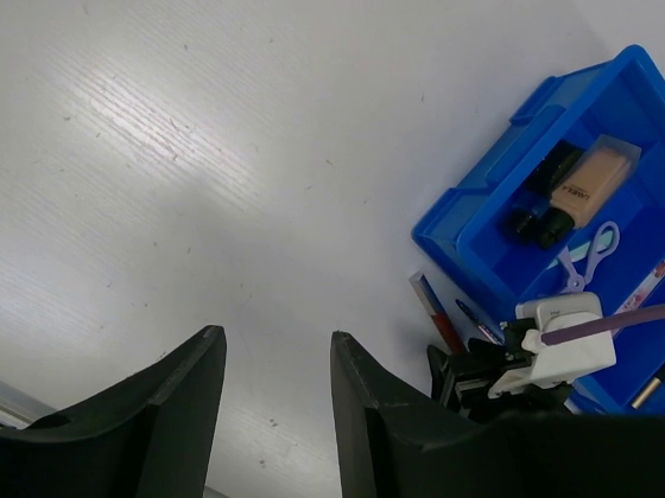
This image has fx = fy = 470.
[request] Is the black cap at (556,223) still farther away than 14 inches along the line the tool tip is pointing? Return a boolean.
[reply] false
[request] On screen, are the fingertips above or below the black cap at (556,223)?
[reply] below
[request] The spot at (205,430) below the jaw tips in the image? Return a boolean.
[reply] true
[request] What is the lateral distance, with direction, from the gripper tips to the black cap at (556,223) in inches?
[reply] right by 8.3 inches
